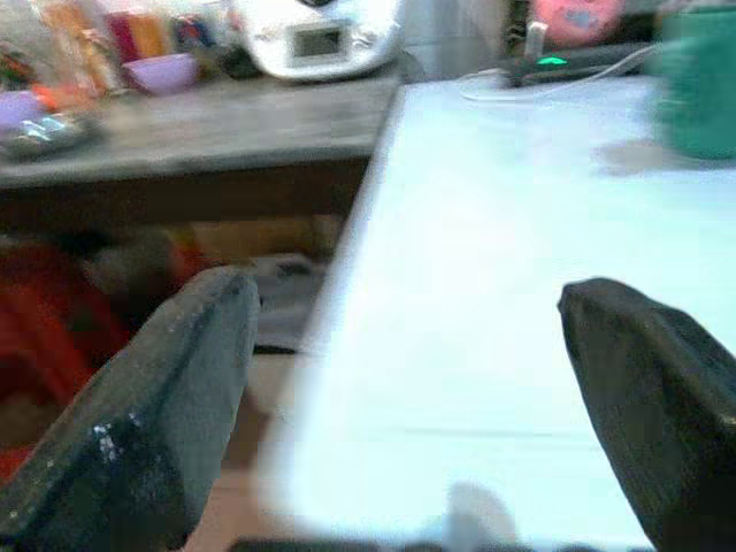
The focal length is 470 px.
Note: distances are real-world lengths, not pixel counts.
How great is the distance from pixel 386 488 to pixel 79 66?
4.232ft

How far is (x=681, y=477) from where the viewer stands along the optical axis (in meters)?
0.064

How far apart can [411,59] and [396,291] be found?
1026 mm

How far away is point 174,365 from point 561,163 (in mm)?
351

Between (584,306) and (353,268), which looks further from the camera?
(353,268)

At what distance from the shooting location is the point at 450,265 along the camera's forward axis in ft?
0.801

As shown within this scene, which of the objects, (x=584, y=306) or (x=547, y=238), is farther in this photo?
(x=547, y=238)

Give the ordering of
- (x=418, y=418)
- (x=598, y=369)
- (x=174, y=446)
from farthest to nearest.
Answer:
(x=418, y=418) > (x=598, y=369) > (x=174, y=446)

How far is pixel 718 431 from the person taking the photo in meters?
0.057

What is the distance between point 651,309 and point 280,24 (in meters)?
0.927

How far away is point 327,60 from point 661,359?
85.9 centimetres

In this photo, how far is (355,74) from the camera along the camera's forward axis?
85.8cm

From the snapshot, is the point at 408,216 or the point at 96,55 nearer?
the point at 408,216

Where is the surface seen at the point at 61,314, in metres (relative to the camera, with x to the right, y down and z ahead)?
(-0.593, 0.091, 0.911)

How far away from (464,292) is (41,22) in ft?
4.180

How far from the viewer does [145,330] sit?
0.232 feet

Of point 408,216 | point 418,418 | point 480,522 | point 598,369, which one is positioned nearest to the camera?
point 598,369

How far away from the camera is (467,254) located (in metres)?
0.251

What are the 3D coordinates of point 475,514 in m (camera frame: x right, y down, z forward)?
(0.031, 0.069, 0.128)

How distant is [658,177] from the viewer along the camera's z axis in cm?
30.7

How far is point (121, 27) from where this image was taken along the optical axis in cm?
104.6

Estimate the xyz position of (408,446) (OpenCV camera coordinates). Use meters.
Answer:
(0.015, 0.059, 0.153)

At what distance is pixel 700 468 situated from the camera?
0.199ft
